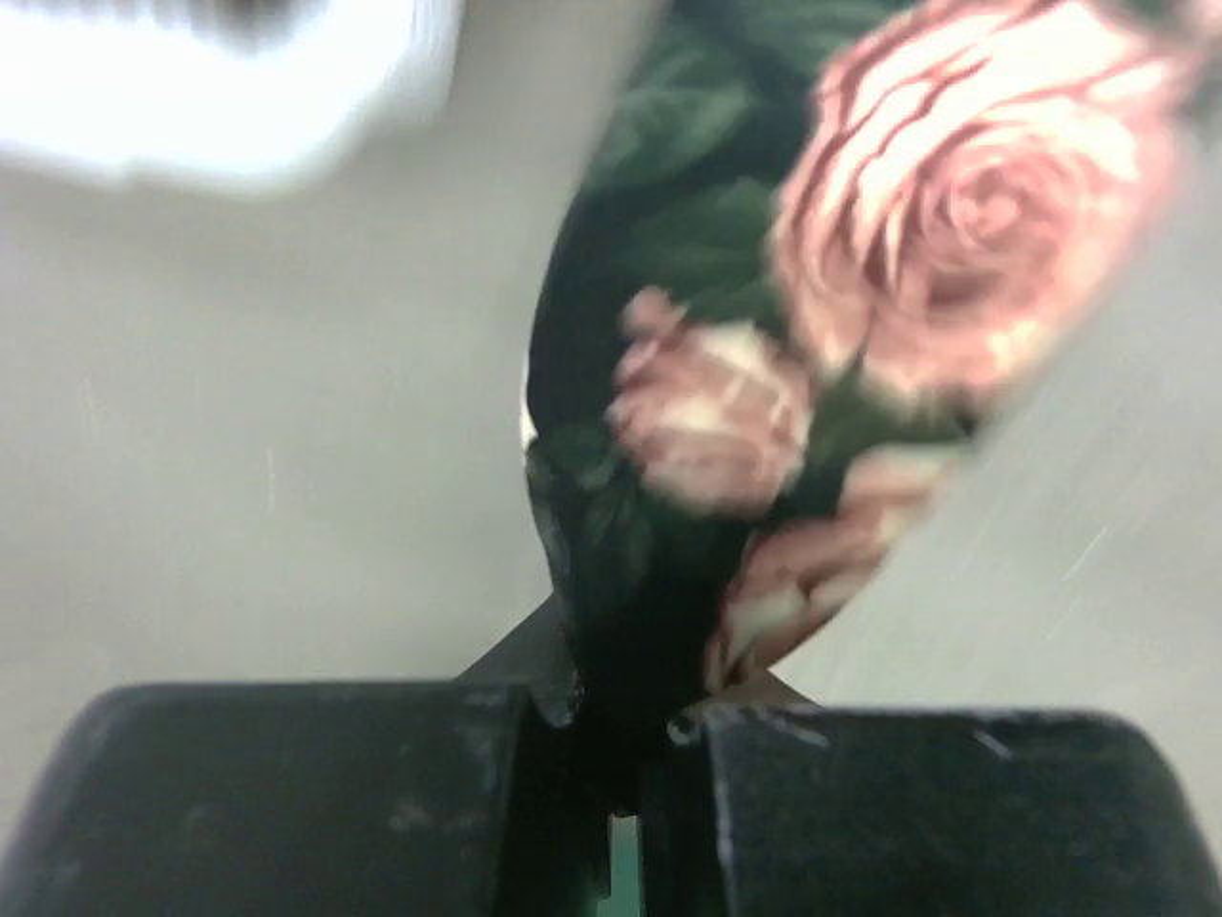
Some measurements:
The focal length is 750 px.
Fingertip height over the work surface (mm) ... 103
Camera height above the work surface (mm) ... 243
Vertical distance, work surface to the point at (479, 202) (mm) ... 0
